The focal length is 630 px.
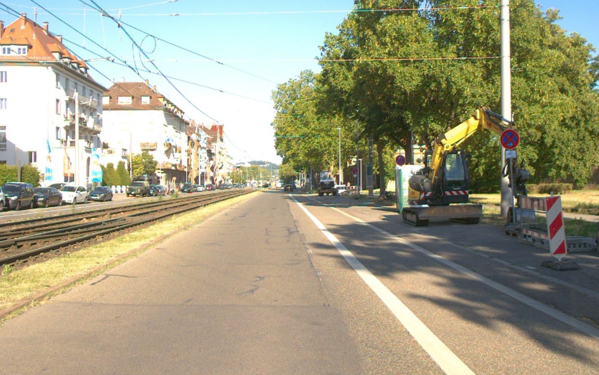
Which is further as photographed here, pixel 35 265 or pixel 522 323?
pixel 35 265

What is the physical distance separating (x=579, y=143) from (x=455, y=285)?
46.2 m

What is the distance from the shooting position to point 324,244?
1620cm

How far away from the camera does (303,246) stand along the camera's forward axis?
15.6 meters

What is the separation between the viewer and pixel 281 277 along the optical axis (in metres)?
10.5

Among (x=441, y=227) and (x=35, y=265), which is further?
(x=441, y=227)

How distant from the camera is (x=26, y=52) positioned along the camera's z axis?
7889cm

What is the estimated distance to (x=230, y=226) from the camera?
2235 centimetres

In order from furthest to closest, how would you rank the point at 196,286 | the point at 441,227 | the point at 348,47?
the point at 348,47 → the point at 441,227 → the point at 196,286

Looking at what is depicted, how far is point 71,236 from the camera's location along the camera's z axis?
1753 cm

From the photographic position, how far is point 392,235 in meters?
20.3

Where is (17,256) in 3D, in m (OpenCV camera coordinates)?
(-6.12, 1.43, 13.55)

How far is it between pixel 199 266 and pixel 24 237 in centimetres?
857

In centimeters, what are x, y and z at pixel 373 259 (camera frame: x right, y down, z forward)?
(157, 145, 1351)

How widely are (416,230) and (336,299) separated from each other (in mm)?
12673

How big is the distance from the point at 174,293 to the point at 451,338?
4.08m

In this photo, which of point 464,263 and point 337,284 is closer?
point 337,284

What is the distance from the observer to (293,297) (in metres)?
8.65

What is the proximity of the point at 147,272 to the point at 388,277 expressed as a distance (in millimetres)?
4217

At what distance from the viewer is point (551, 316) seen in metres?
7.98

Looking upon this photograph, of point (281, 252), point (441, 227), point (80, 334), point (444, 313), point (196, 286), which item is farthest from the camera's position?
point (441, 227)

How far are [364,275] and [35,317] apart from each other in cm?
561

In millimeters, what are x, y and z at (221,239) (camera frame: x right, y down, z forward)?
(-2172, 1372, 17396)
